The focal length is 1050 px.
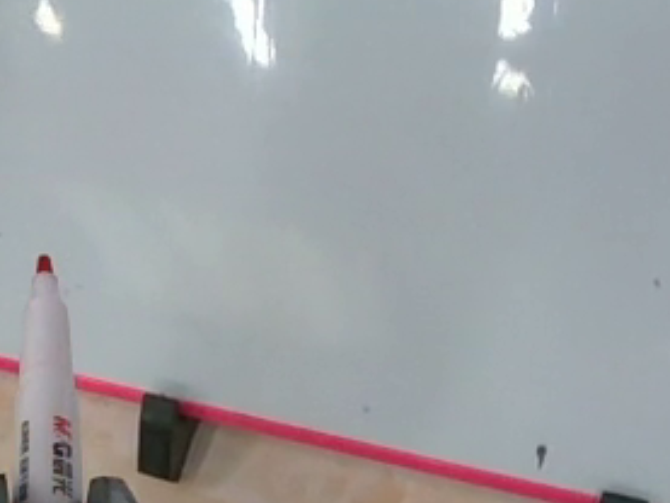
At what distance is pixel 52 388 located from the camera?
150mm

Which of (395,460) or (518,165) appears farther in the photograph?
(395,460)

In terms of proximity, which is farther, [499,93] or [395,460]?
[395,460]

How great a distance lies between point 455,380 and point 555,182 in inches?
2.64

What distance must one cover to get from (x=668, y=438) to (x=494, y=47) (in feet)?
0.40

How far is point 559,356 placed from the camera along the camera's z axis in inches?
12.72

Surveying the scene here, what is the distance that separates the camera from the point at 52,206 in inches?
14.20

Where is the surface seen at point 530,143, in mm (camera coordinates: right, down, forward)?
(50, -28, 307)

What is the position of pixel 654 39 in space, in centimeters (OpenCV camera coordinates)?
(7.7, -5.2, 29.2)

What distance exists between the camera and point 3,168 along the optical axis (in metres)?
0.36

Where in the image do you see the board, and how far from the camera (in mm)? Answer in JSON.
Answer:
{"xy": [513, 107], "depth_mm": 305}

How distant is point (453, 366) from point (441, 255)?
36mm

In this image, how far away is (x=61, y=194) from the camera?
14.10 inches

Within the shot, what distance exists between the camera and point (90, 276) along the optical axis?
1.199 ft

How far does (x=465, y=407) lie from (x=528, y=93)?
97 millimetres

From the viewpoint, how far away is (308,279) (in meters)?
0.34

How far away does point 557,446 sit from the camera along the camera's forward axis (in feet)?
1.09
